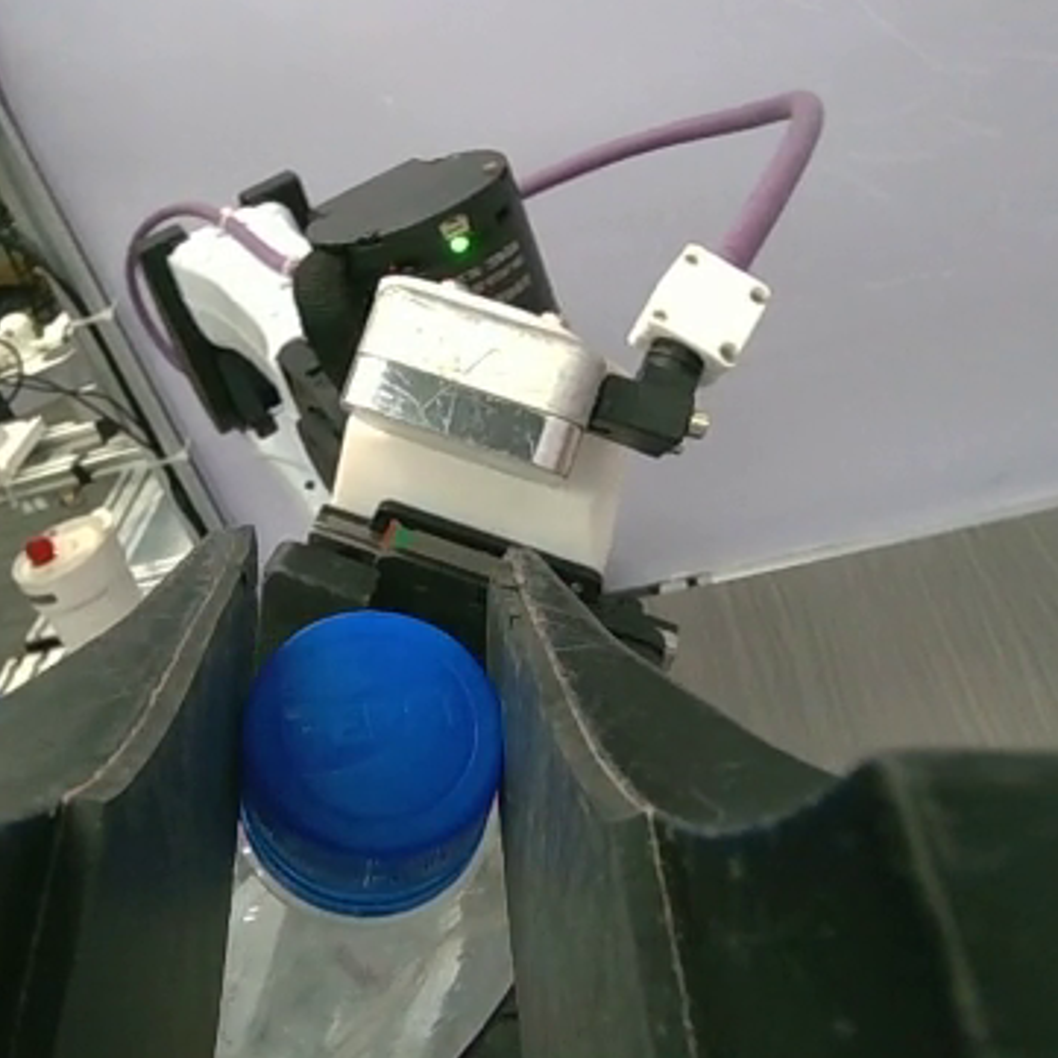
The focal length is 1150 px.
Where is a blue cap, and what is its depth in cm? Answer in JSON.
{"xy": [373, 713], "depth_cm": 12.3}
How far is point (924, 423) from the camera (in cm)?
86.1
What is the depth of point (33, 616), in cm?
275.2
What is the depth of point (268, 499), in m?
0.960
